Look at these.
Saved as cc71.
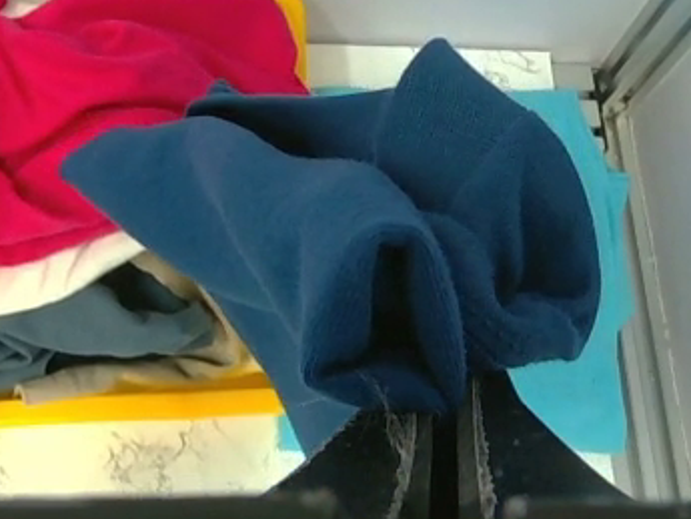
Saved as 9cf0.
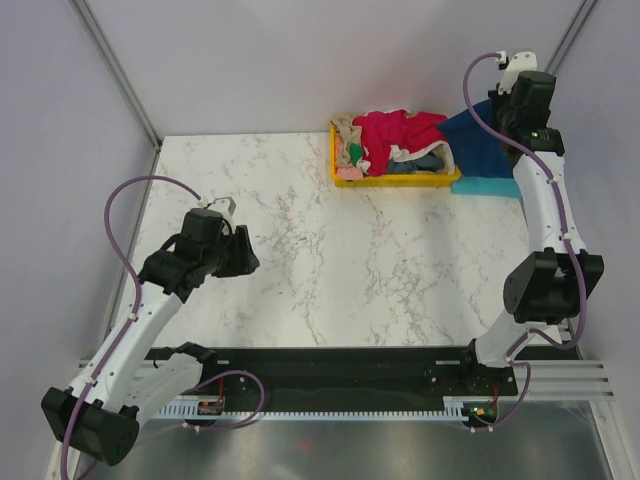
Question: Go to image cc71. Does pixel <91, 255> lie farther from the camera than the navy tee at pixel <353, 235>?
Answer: Yes.

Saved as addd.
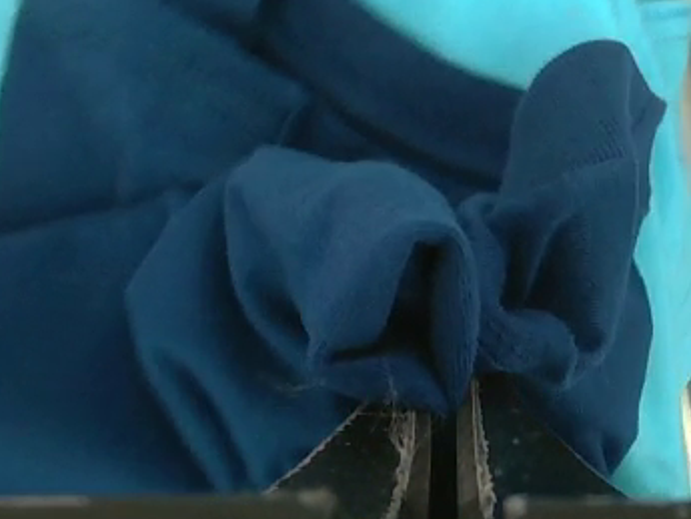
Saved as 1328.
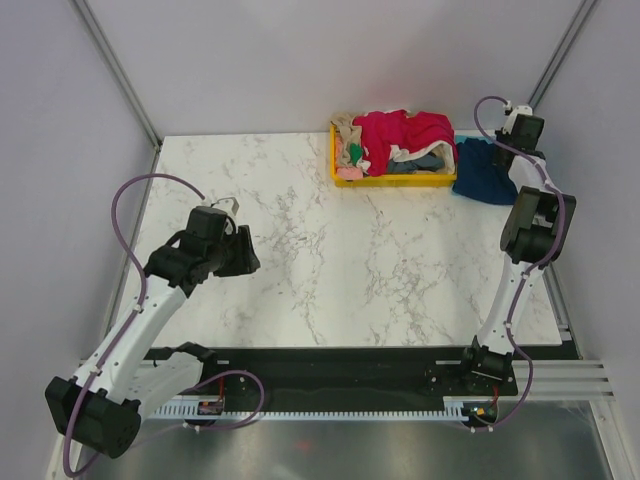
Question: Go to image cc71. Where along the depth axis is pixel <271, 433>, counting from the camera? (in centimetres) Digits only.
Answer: 45.0

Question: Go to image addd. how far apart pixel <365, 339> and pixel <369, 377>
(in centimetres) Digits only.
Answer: 0.5

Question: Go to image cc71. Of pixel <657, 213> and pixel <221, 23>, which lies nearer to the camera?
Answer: pixel <221, 23>

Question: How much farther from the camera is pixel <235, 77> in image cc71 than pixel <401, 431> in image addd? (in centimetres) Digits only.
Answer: 29.5

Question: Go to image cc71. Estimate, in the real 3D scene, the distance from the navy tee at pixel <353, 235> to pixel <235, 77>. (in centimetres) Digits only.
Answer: 30.0

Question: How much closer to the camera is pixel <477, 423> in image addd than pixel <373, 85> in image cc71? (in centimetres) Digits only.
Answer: 42.5

